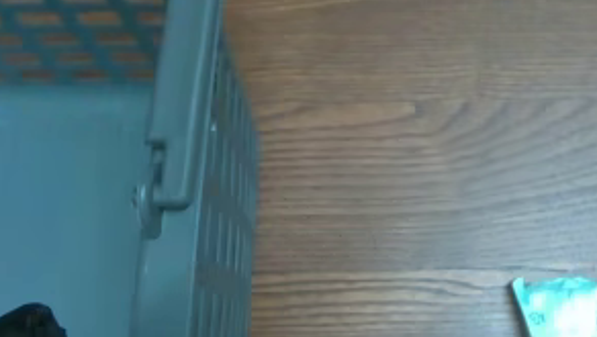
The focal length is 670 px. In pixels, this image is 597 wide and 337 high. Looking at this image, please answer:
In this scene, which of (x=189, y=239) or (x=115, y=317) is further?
(x=115, y=317)

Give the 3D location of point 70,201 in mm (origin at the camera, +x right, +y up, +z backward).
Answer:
(-156, -21, -504)

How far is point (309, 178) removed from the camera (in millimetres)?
485

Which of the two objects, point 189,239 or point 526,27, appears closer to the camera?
point 189,239

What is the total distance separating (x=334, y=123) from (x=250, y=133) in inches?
3.26

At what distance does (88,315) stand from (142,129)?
0.13m

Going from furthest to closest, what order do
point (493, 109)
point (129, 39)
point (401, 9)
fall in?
point (401, 9) > point (493, 109) > point (129, 39)

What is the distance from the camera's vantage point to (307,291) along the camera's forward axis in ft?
1.53

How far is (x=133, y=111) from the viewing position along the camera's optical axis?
51.3 cm

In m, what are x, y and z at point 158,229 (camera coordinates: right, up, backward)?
(-0.039, -0.017, -0.203)

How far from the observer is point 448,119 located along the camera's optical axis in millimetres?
479

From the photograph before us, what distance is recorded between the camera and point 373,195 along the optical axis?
0.47 meters

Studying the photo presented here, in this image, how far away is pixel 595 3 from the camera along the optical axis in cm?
48.1

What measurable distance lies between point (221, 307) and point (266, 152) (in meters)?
0.17

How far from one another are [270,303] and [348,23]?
0.704 feet

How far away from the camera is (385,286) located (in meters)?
0.46

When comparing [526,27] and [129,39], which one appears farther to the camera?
[526,27]

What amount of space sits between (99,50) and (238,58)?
0.10 metres

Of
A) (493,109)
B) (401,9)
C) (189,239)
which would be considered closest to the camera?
(189,239)

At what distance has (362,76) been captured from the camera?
1.636ft

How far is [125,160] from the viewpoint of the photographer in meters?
0.51

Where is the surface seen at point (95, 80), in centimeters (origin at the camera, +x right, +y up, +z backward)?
(-14.3, 6.5, -50.8)

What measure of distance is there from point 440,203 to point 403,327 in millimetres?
88
